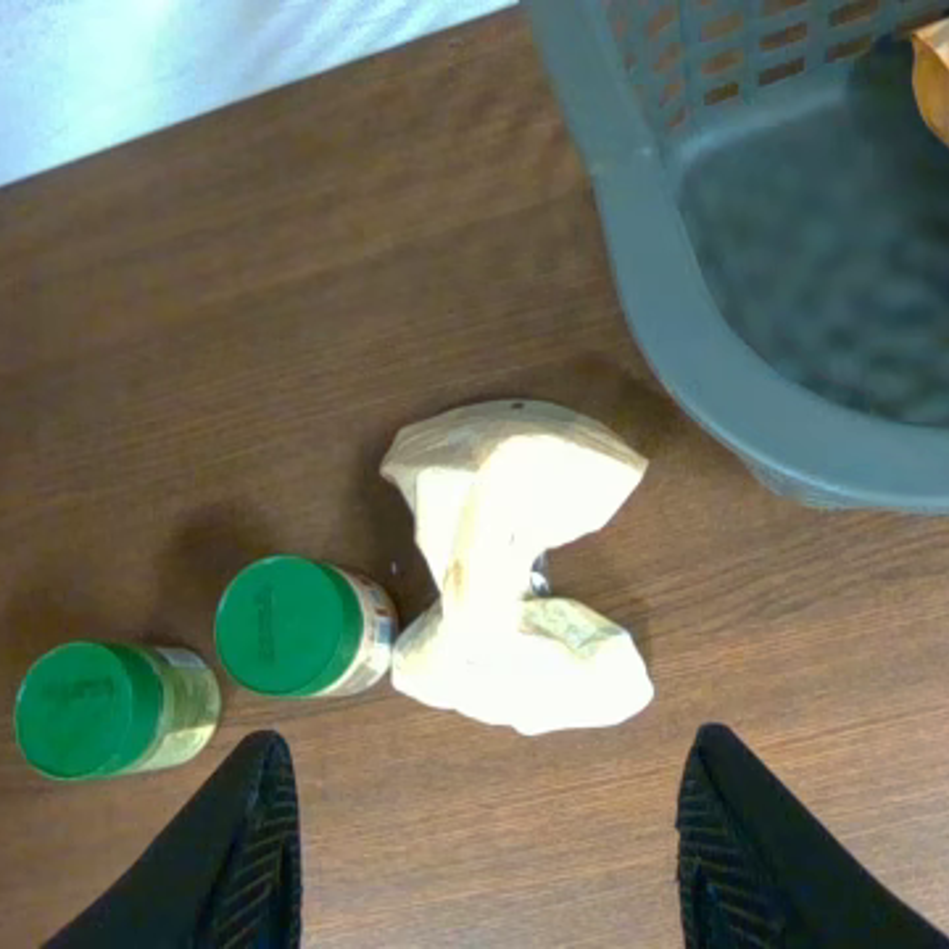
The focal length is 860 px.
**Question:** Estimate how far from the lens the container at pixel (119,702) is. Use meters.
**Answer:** Somewhere near 0.41 m.

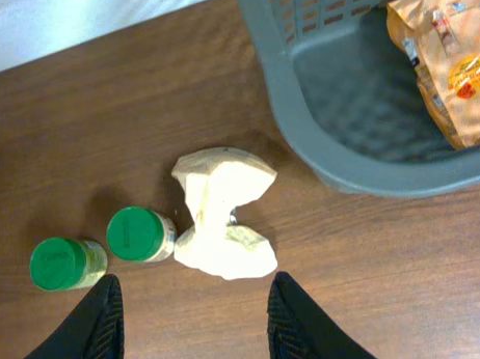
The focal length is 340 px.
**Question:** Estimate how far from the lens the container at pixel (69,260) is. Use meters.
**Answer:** Somewhere near 0.41 m.

